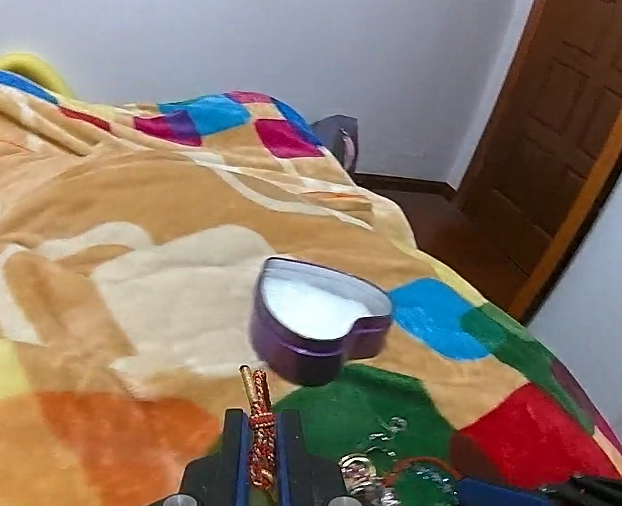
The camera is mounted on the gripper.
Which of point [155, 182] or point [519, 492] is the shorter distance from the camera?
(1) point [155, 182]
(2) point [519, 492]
2
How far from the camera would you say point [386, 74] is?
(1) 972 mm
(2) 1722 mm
2
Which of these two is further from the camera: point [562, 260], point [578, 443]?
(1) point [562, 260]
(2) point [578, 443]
1
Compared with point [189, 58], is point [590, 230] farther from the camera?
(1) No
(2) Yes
1
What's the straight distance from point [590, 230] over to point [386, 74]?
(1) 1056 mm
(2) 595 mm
1
